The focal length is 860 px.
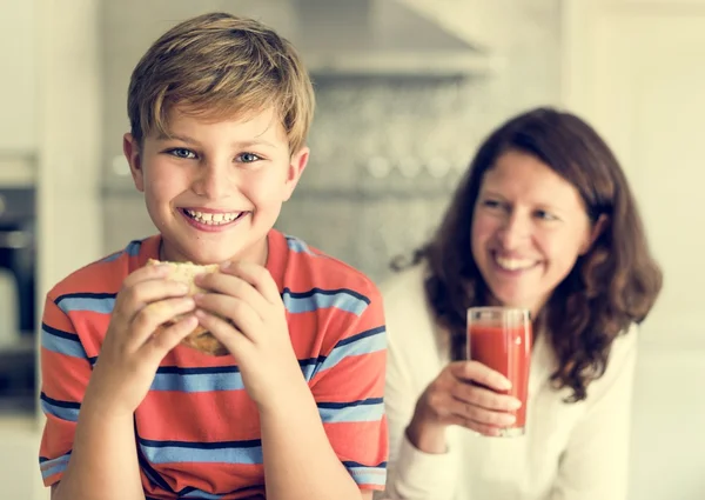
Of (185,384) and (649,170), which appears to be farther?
(649,170)

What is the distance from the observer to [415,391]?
1711mm

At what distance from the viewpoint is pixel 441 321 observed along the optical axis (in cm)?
176

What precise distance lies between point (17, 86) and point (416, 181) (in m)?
1.50

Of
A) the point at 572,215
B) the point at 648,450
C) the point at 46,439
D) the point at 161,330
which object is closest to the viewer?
the point at 161,330

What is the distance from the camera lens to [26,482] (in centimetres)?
268

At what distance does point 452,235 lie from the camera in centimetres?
185

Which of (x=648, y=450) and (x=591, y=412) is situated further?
(x=648, y=450)

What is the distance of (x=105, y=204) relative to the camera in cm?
344

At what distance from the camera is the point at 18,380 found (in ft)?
9.22

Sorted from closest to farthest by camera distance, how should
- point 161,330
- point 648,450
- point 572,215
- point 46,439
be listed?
point 161,330
point 46,439
point 572,215
point 648,450

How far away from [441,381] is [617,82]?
7.73 ft

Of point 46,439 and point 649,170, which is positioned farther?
point 649,170

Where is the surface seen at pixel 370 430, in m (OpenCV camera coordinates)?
(0.02, 0.23, 1.08)

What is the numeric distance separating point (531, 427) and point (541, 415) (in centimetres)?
3

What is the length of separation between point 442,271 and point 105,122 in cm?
208

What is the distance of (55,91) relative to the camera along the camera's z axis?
2852 millimetres

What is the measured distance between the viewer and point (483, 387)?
140cm

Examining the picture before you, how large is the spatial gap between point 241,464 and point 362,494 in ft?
0.51

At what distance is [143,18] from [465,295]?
7.54 ft

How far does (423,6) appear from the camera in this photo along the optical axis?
2.81 m

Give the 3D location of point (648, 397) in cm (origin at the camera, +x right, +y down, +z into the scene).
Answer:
(114, 57, 333)

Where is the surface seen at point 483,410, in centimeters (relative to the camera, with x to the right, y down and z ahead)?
(21, 26, 138)
